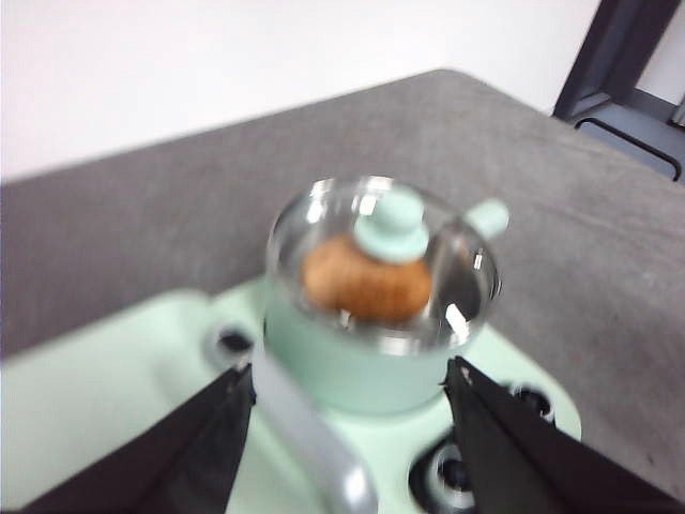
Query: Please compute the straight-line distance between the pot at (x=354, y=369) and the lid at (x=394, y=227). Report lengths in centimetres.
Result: 9.0 cm.
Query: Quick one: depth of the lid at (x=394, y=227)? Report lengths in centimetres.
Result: 29.8 cm.
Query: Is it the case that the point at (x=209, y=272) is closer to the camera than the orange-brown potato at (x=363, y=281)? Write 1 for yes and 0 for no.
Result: 0
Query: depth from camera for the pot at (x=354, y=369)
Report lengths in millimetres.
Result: 295 mm.
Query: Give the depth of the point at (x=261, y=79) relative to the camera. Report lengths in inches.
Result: 27.1 in.
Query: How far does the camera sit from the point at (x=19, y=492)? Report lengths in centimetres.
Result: 24.2 cm.
